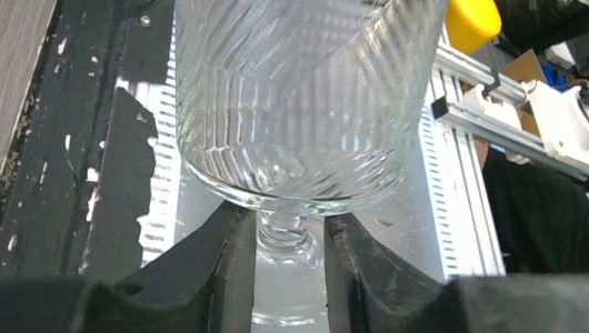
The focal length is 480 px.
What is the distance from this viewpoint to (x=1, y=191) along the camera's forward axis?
35.3 cm

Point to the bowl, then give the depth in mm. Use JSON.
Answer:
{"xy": [308, 42], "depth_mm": 90}

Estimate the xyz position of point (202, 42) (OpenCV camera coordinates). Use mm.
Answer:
(-19, -26, 98)

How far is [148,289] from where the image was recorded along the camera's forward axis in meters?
0.07

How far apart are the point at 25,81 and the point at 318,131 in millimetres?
376

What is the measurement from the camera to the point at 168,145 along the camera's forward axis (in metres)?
0.44

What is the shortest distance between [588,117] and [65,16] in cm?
82.0

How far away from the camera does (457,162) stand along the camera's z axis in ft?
2.29

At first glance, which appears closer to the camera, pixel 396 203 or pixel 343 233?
pixel 343 233

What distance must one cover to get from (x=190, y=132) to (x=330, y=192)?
0.113 feet

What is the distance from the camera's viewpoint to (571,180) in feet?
3.11

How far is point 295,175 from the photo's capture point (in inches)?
4.16

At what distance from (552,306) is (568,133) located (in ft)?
3.05

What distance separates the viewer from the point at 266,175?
0.347ft

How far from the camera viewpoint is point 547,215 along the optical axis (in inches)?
35.13

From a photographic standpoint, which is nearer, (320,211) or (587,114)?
(320,211)

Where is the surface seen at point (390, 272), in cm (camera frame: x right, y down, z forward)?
(1.7, 1.8, 8.4)

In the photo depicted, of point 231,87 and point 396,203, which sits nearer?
point 231,87
